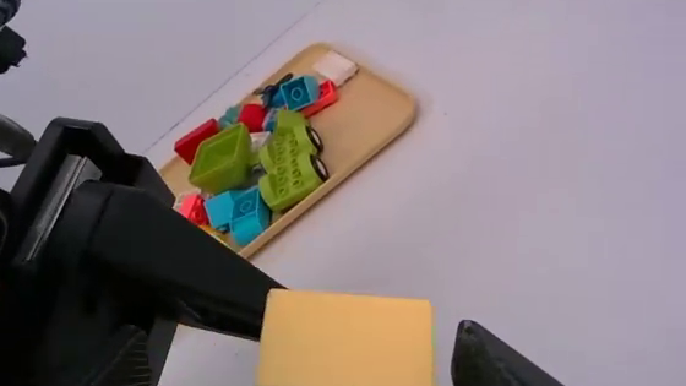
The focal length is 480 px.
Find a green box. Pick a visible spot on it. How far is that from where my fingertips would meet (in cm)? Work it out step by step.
Where the fingertips would meet: at (298, 350), depth ≈ 9.5 cm
Green box: at (223, 161), depth ≈ 49.9 cm
Forward = object depth - fingertip depth = 49.9 - 9.5 = 40.4 cm
Right of the fingertips ≈ -7.5 cm
Down from the fingertips ≈ -4.9 cm
Total distance = √(forward² + right² + down²) = √(40.4² + (-7.5)² + (-4.9)²) = 41.4 cm
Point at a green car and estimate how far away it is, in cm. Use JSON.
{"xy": [292, 168], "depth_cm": 44.9}
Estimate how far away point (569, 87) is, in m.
0.357
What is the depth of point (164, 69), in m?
0.700
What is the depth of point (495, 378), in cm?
7.3
